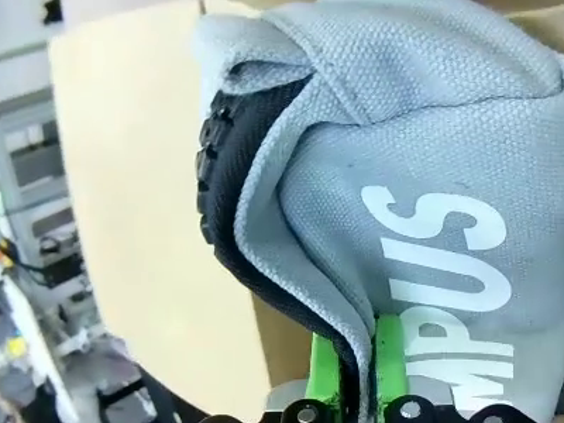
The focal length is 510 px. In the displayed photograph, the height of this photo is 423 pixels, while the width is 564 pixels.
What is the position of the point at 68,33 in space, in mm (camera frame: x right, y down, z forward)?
(-141, -116, 304)

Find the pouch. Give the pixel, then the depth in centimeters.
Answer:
(440, 157), 11.9 centimeters

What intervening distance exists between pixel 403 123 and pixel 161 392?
196.0cm

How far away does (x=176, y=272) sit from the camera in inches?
11.27

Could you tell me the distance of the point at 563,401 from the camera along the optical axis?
0.210 meters

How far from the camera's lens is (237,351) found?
0.891 feet

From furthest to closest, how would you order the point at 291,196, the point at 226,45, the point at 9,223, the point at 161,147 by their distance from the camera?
1. the point at 9,223
2. the point at 161,147
3. the point at 291,196
4. the point at 226,45

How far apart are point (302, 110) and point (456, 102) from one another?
0.035 metres

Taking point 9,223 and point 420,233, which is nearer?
point 420,233

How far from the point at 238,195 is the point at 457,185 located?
0.054 meters

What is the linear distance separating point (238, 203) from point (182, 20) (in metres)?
0.122

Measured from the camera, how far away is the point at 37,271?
1679mm

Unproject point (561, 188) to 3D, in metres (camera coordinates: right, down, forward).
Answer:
(0.069, -0.006, 0.115)

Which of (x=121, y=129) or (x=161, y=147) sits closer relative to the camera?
(x=161, y=147)

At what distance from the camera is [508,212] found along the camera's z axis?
121 millimetres

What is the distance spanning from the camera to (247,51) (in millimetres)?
105

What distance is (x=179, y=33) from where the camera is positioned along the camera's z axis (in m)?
0.208

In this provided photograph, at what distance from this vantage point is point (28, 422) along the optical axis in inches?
79.67
